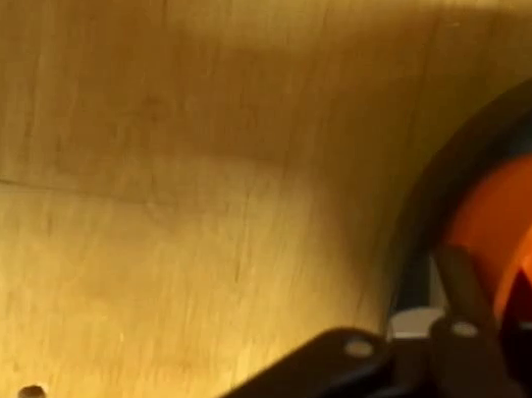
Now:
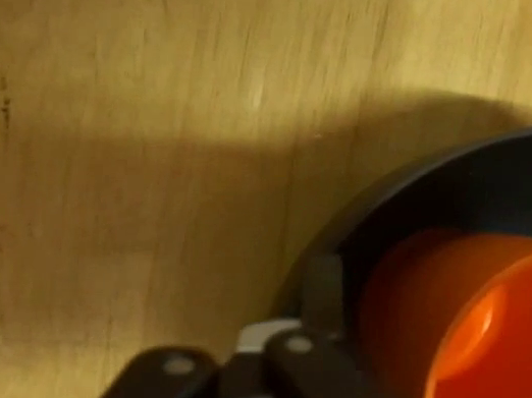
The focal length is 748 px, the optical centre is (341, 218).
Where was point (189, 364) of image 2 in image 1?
on the gripper
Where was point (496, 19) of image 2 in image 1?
out of view
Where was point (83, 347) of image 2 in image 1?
[223, 215]
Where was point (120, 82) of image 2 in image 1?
out of view
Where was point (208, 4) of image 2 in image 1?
out of view
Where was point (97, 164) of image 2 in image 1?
[245, 43]
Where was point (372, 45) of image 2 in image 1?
out of view
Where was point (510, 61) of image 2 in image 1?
out of view
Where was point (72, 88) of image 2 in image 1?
out of view
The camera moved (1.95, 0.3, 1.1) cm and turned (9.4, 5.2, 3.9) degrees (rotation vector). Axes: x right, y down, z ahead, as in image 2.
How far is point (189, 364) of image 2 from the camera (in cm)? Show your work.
In image 1: it moves with the camera, so can't triangulate
Depth by eye: about 11.4 cm
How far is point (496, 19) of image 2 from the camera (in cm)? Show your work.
In image 1: out of view, so can't triangulate
Depth by eye: about 25.5 cm
